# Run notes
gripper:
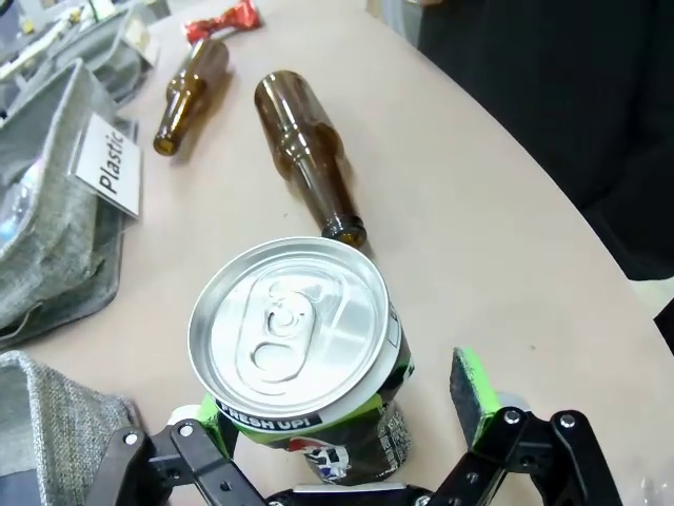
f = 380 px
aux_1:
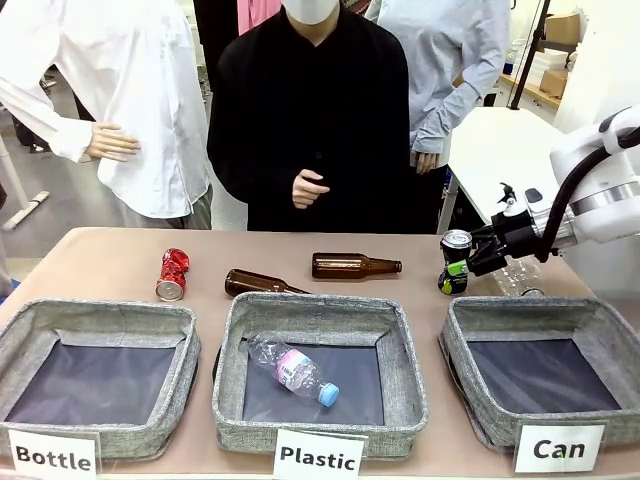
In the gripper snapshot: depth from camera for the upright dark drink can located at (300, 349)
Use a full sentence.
The upright dark drink can located at (300, 349) lies at roughly 94 millimetres from the camera.
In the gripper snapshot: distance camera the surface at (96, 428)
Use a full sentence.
The distance from the camera to the surface at (96, 428) is 163 millimetres.
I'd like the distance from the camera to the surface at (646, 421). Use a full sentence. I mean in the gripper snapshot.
The surface at (646, 421) is at a depth of 163 millimetres.
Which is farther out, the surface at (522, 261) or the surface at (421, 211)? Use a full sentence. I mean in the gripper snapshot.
Of the surface at (522, 261) and the surface at (421, 211), the one with the larger depth is the surface at (421, 211).
